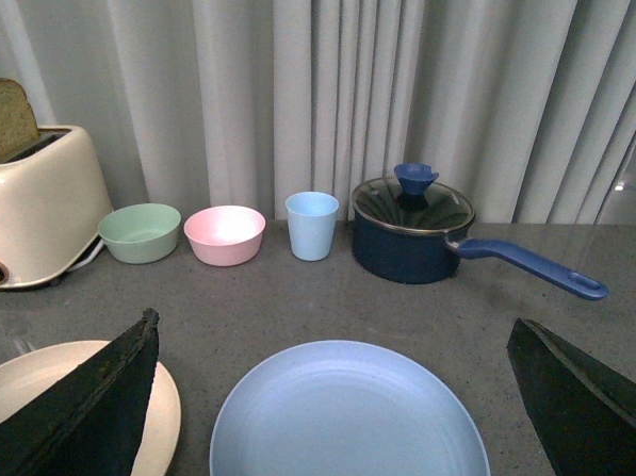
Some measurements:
Would shifting the gripper to the right, as the camera sees it, shrink its sideways misalignment with the long handle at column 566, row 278? yes
If this picture were projected onto a translucent screen, which side would the long handle be on for someone watching from behind it: left or right? left
